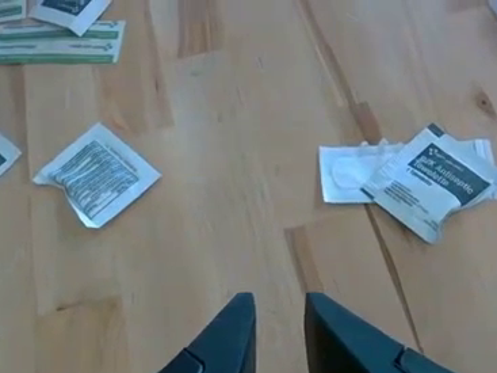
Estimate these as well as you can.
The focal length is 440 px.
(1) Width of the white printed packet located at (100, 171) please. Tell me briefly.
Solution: Close to 45 millimetres.
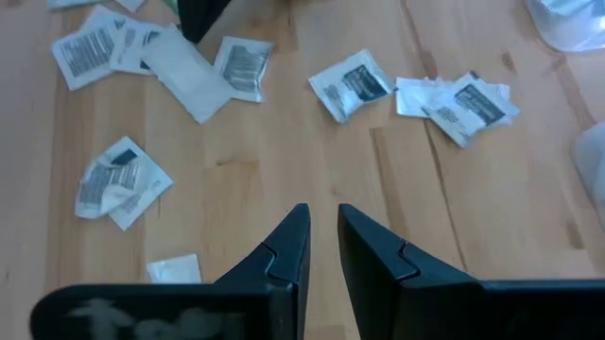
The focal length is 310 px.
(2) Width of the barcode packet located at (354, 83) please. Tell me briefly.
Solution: Close to 56 millimetres.
